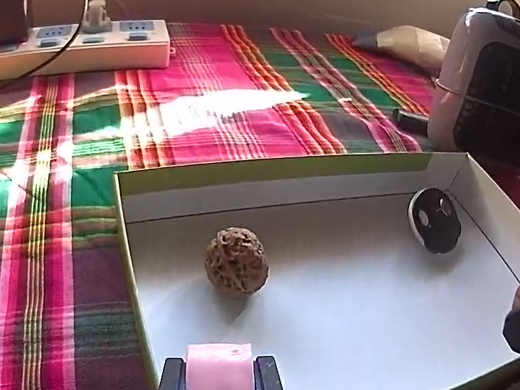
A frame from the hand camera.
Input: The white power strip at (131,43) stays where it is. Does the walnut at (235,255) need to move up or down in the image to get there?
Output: up
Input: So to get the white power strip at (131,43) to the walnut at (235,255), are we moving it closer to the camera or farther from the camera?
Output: closer
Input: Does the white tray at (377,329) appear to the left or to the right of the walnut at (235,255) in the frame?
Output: right
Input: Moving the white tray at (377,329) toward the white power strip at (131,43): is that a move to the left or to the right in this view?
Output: left
